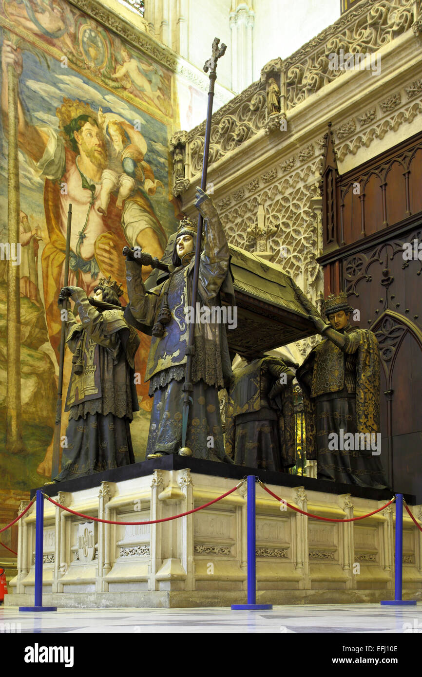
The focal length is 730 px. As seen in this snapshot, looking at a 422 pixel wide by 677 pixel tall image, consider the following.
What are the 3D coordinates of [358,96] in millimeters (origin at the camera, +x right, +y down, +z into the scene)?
(2168, -3554, 10773)

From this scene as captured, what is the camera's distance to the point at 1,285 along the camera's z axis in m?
11.1

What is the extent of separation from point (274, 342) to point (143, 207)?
6.12 meters

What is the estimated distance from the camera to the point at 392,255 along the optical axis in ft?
32.3

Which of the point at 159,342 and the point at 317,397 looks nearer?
the point at 159,342

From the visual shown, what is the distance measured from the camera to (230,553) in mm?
5410

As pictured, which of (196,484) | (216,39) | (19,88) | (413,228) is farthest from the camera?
(19,88)

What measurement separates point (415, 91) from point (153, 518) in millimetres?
7596

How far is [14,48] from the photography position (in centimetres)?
1220

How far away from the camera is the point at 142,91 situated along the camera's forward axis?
1418cm

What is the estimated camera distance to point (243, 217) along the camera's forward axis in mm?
12797

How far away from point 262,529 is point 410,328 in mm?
4540

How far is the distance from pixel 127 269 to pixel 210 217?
94 cm

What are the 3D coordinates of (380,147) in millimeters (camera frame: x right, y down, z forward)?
(2425, -2739, 10523)

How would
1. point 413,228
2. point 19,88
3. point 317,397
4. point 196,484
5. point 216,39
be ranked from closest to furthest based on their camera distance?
point 196,484 < point 216,39 < point 317,397 < point 413,228 < point 19,88

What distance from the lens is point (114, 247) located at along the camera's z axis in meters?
12.8

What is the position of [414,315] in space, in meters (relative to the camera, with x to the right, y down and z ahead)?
(2.60, -0.29, 9.38)

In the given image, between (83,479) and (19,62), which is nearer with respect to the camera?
(83,479)

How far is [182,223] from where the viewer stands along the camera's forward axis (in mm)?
6988

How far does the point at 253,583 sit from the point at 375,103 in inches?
320

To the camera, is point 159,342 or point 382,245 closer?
point 159,342

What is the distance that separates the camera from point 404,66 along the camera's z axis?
1016cm

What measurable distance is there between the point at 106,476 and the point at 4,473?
5009 millimetres
